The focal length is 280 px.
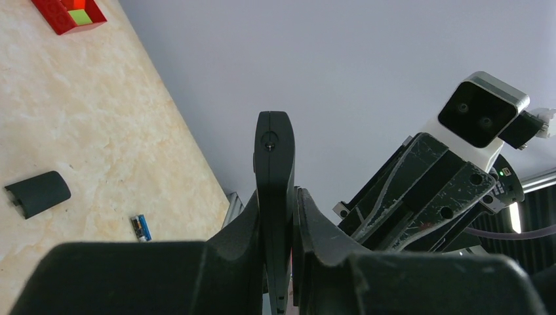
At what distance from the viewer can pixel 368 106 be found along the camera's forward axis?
75.5 cm

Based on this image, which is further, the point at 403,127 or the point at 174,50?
the point at 403,127

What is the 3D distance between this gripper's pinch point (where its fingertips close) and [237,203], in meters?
0.721

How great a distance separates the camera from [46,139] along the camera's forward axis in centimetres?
34.2

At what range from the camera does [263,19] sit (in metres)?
0.682

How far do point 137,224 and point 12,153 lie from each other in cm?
17.8

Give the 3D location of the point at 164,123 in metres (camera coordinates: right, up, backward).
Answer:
(-0.262, 0.077, -0.627)

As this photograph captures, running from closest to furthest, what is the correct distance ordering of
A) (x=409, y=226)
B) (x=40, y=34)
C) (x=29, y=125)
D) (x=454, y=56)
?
(x=409, y=226), (x=29, y=125), (x=40, y=34), (x=454, y=56)

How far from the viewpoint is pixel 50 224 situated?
0.310m

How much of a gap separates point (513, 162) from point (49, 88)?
1.072 metres

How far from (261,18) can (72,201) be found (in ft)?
1.822

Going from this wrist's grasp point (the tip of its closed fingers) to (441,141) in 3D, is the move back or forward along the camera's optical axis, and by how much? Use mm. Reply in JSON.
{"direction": "forward", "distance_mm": 69}

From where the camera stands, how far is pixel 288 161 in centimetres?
9.5

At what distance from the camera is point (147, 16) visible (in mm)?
682

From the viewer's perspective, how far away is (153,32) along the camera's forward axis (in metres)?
0.694

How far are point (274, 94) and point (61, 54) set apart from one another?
1.489 feet

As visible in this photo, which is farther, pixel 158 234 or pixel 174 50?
pixel 174 50

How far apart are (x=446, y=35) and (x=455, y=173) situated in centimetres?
64.4

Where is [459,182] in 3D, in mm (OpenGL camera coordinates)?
(119, -17, -190)

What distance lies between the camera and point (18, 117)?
319mm

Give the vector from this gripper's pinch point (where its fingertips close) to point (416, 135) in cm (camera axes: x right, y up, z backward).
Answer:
(10.1, 3.6, -6.3)

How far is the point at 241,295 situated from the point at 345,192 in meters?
0.816

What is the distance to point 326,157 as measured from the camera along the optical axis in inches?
31.92

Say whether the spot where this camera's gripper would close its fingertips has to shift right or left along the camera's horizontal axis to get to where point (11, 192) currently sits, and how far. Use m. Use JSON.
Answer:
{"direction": "left", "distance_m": 0.276}

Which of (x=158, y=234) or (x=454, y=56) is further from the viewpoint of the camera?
(x=454, y=56)

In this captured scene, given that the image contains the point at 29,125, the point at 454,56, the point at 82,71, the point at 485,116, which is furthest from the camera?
the point at 454,56

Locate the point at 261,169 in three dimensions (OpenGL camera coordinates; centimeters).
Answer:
(-0.7, -0.4, -9.4)
